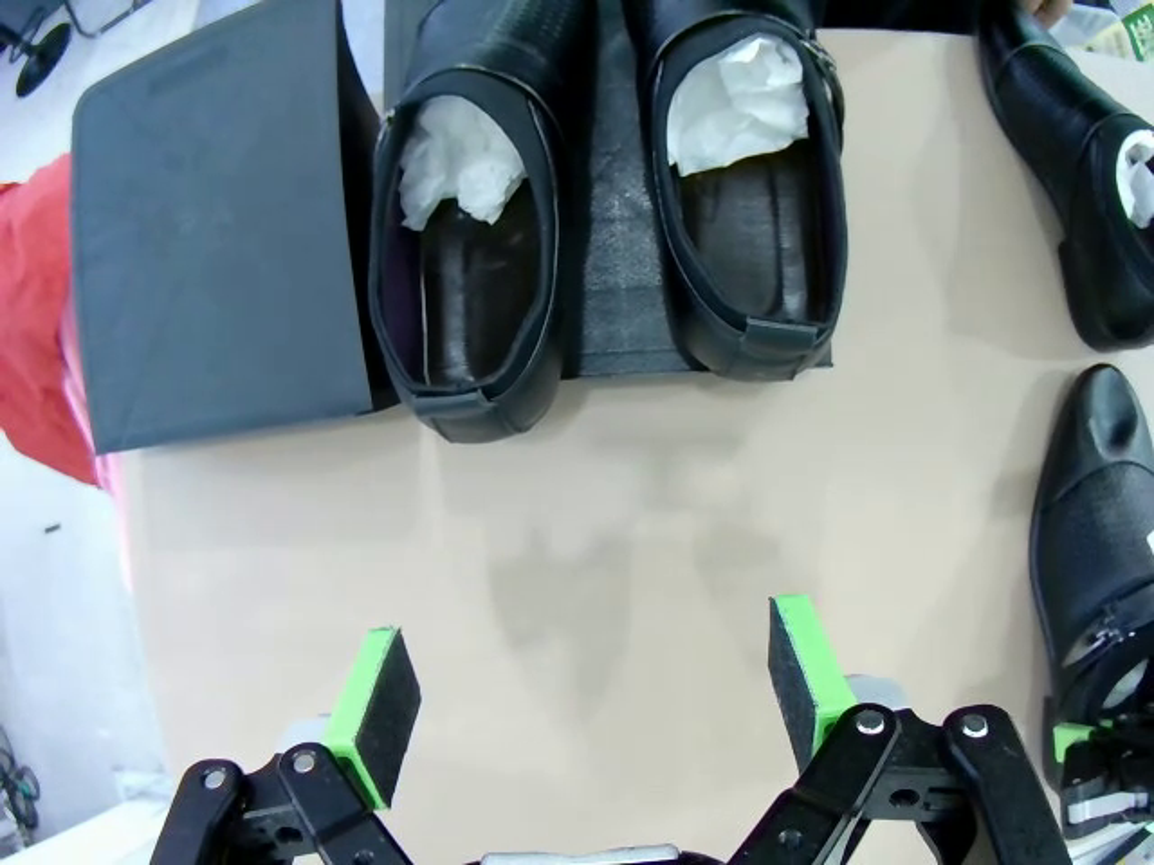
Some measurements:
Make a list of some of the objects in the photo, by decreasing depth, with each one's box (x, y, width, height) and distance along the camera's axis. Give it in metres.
red cloth: [0, 155, 96, 330], 0.706 m
black box: [72, 0, 323, 452], 0.305 m
crumpled white paper: [400, 96, 127, 135], 0.238 m
crumpled white paper: [667, 34, 143, 143], 0.216 m

